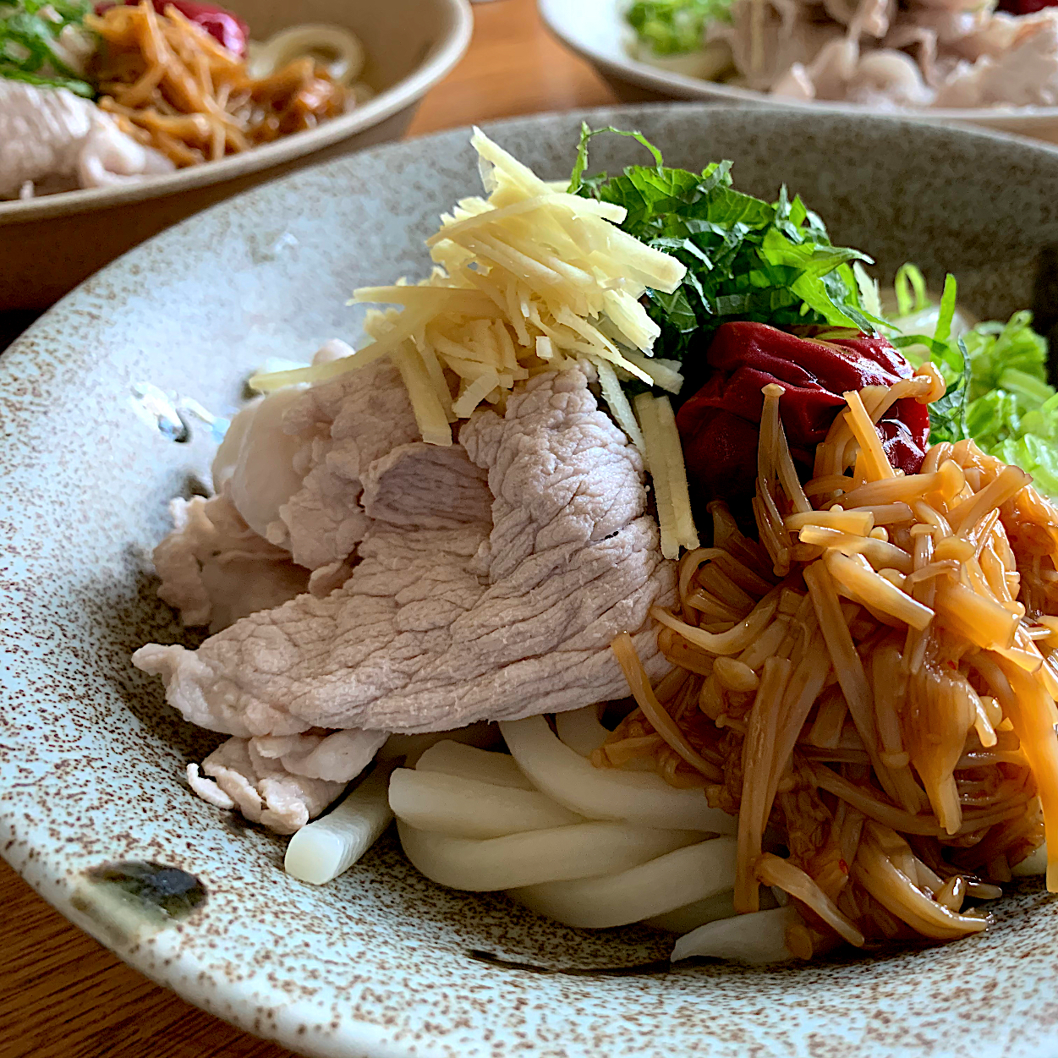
Compute the real length of the red pickled plum at column 800, row 403.
1) 33 mm
2) 69 mm
1
For a two-finger grasp, how wide is the shredded ginger?
1) 26 mm
2) 57 mm
3) 39 mm
4) 18 mm
2
Does the boiled pork slice at column 443, row 572 stretch wider than 26 mm?
1) Yes
2) No
1
Range to the shredded ginger?
1) 351 mm
2) 612 mm
3) 201 mm
3
Camera-to-red pickled plum at column 800, row 403 range?
1) 202 mm
2) 284 mm
1
